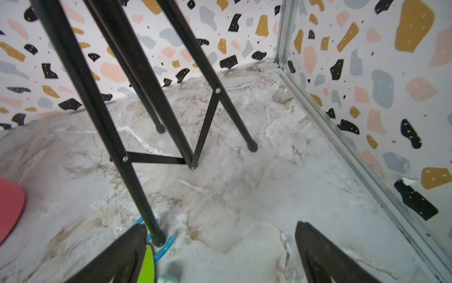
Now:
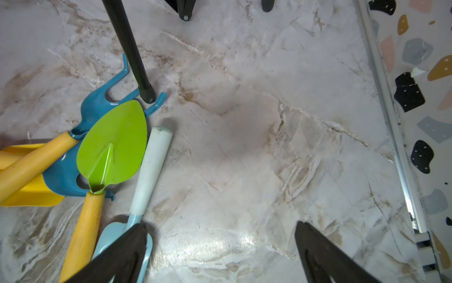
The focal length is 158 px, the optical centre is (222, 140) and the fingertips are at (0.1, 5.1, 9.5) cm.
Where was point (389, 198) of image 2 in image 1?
out of view
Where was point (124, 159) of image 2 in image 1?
out of view
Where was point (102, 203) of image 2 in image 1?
out of view
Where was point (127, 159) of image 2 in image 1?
out of view
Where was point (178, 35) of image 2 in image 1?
[187, 179]
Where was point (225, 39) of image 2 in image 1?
[224, 178]
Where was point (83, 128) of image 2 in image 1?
out of view
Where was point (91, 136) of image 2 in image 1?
out of view
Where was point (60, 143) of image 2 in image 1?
out of view
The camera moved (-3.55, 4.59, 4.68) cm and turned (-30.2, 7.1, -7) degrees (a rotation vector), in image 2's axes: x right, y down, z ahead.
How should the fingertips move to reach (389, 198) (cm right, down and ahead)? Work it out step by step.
Same point in image 1: out of view, so can't triangulate
Depth by eye: about 21.4 cm
Right of the camera: about 22.6 cm
Down from the camera: about 7.3 cm
Offset = (right, down, depth) - fingertips = (22.6, 7.3, 21.4) - (0.1, 5.1, 9.5) = (22.5, 2.2, 11.9) cm
Is that point where the fingertips would close? no
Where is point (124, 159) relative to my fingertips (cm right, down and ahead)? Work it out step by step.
Same point in image 1: out of view, so can't triangulate
Depth by eye: about 19.2 cm
Right of the camera: about -11.9 cm
Down from the camera: about 2.1 cm
Offset = (right, down, depth) - fingertips = (-11.9, 2.1, 19.2) - (0.1, 5.1, 9.5) = (-12.0, -3.0, 9.7) cm
Is that point where the fingertips would close? no
